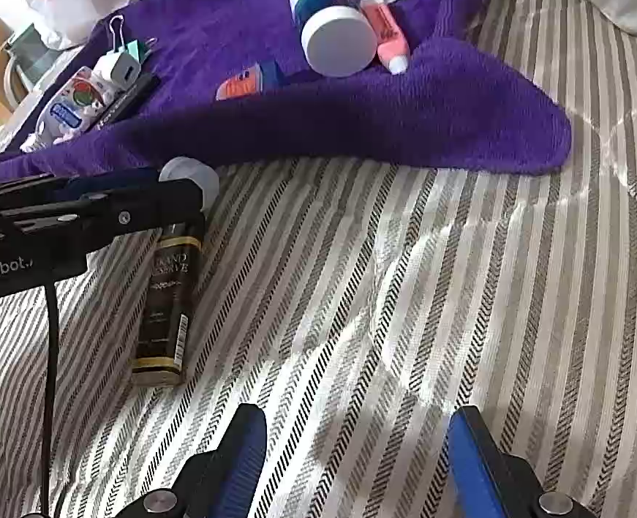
From where this photo was taken, how far away is the spot at pixel (75, 168)?
1. 0.073 m
2. 0.248 m
3. 0.040 m
4. 0.134 m
Answer:
2.
From where this photo was taken, how far away is the spot at pixel (98, 405)?
1. 0.096 m
2. 0.171 m
3. 0.054 m
4. 0.031 m
Answer:
2.
From where this photo was taken, how far away is the spot at pixel (614, 279)?
1. 0.268 m
2. 0.182 m
3. 0.084 m
4. 0.124 m
Answer:
4.
From where this photo was taken, how far away is the spot at pixel (268, 221)?
1. 0.408 m
2. 0.601 m
3. 0.188 m
4. 0.277 m
Answer:
3.
From where this photo was taken, how far away is the spot at pixel (53, 514)?
1. 0.254 m
2. 0.426 m
3. 0.090 m
4. 0.151 m
Answer:
4.
From where this photo was taken, how far away is the spot at pixel (236, 287)?
1. 0.278 m
2. 0.177 m
Answer:
2.
